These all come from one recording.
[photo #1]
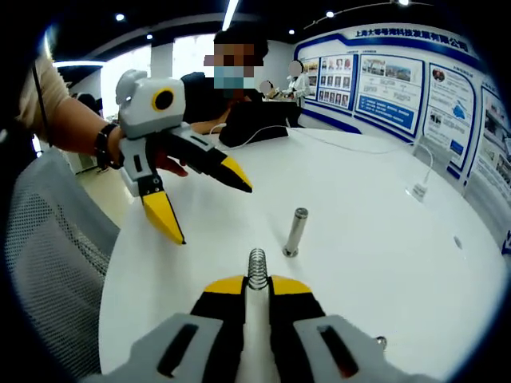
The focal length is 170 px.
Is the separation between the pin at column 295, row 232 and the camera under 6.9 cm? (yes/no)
No.
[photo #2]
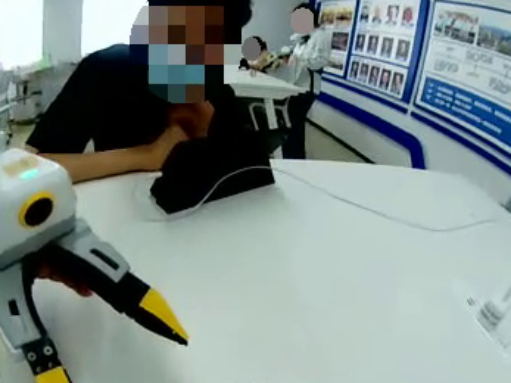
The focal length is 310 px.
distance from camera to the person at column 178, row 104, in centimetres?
59.1
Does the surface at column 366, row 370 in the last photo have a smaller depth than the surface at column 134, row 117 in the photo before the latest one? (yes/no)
No.
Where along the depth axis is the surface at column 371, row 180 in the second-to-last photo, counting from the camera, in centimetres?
31.7
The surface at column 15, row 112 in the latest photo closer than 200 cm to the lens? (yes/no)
No.
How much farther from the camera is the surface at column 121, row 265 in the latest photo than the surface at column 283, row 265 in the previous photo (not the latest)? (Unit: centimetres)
5.8
